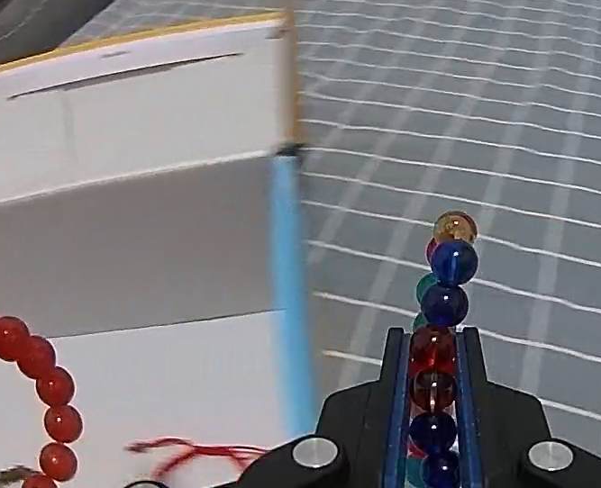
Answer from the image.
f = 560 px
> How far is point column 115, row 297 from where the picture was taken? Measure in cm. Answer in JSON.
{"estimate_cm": 33.1}
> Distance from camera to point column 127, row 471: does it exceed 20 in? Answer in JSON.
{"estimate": false}
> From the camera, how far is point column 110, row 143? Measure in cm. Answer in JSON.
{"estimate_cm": 48.8}
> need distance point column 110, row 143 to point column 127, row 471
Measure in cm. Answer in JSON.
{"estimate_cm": 30.2}
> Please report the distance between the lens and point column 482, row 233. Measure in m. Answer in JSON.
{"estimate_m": 0.360}
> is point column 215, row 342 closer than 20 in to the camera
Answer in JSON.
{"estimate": true}
